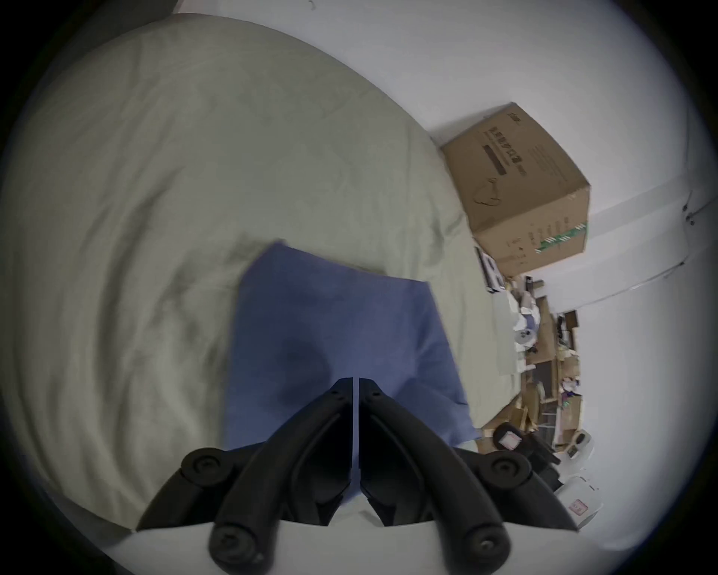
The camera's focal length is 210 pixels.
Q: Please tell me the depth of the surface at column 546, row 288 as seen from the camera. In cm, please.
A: The surface at column 546, row 288 sits about 199.9cm away.
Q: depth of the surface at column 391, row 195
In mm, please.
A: Around 345mm.
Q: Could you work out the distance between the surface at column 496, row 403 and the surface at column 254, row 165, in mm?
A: It comes to 773mm.
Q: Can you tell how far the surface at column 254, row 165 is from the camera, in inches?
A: 7.1in.
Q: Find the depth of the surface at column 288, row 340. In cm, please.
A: 15.7cm from the camera.
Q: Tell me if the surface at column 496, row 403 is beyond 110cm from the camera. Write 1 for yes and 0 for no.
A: 0
